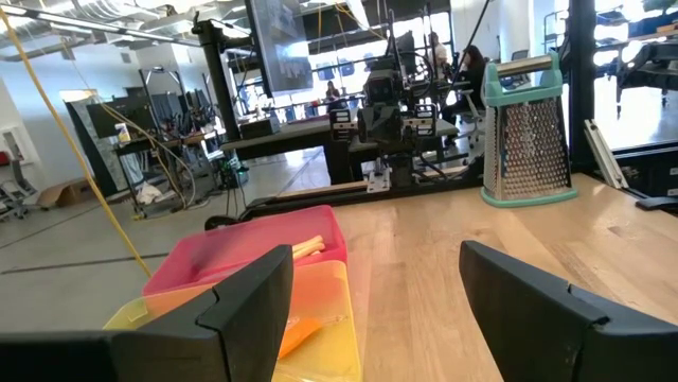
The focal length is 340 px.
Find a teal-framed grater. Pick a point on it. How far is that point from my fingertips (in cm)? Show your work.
Where the fingertips would meet: pixel (373, 254), depth: about 11.0 cm
Teal-framed grater: pixel (527, 134), depth: about 58.1 cm
Ahead = object depth - fingertip depth = 58.1 - 11.0 = 47.1 cm
Right of the fingertips: about 30.5 cm
Down from the fingertips: about -12.1 cm
Straight-line distance = sqrt(ahead^2 + right^2 + down^2) = sqrt(47.1^2 + 30.5^2 + (-12.1)^2) = 57.4 cm
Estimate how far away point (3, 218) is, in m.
5.07
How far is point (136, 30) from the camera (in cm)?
470.4
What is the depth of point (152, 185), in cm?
481.0
